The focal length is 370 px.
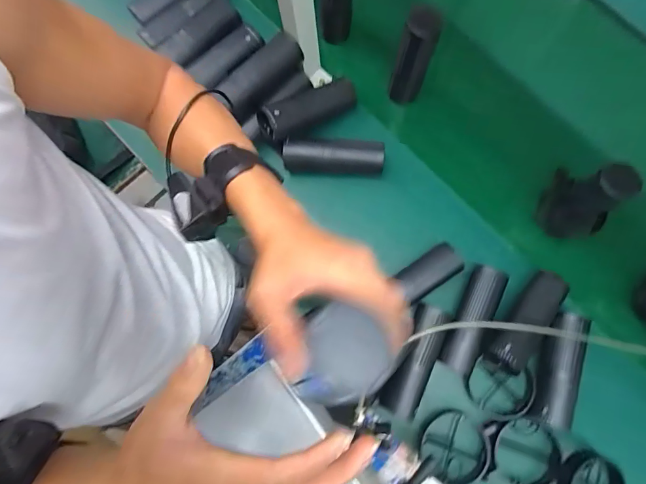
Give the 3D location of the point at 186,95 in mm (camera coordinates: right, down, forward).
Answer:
(-124, -136, 356)

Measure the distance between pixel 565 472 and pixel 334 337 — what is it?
0.54 m

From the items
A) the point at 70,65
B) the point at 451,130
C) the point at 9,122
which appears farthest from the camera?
the point at 451,130

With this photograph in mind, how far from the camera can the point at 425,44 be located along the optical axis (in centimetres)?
51.3

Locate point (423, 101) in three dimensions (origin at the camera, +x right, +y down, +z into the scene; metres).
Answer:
(0.175, -0.241, 0.617)

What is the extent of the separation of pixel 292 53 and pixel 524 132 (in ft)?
1.32

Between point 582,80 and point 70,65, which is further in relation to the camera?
point 582,80

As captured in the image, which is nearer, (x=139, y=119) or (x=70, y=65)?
(x=70, y=65)

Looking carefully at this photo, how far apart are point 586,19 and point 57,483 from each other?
107.4cm

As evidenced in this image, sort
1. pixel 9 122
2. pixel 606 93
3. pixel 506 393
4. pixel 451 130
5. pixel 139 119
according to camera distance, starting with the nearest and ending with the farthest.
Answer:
pixel 9 122
pixel 139 119
pixel 506 393
pixel 451 130
pixel 606 93

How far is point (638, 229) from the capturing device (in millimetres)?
781

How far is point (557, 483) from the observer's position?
1.695 ft

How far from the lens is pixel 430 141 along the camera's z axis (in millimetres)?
629

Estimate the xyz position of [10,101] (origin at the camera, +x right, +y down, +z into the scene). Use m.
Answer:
(-0.166, -0.076, 0.215)

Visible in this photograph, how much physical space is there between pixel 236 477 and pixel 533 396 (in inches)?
18.60

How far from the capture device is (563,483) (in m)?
0.52

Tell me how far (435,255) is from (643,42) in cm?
63.9

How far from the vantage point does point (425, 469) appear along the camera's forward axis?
461mm

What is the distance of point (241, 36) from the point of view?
593 mm

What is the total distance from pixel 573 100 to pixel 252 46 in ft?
2.33

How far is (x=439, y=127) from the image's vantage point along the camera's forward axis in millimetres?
615

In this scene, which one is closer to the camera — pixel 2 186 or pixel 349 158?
pixel 2 186

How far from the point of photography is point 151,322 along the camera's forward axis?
401 mm
